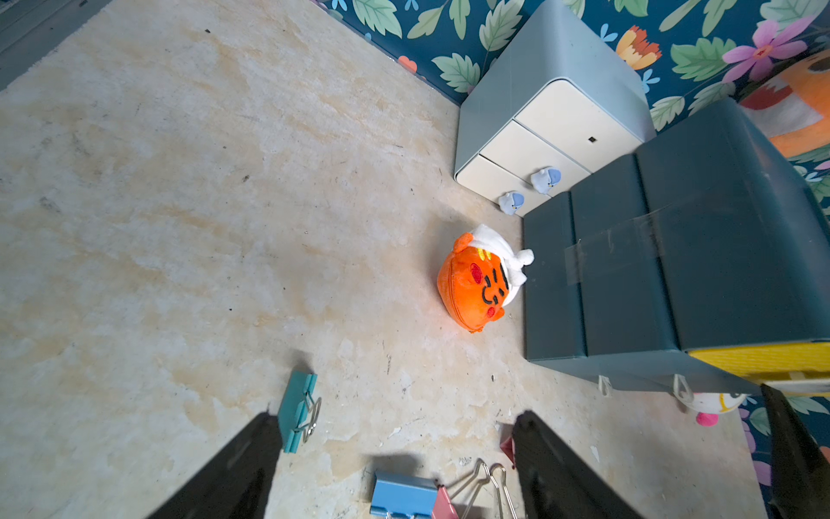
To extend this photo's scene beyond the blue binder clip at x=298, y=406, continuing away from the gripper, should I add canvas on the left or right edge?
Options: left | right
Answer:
left
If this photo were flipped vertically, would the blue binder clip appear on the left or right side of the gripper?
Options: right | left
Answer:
left
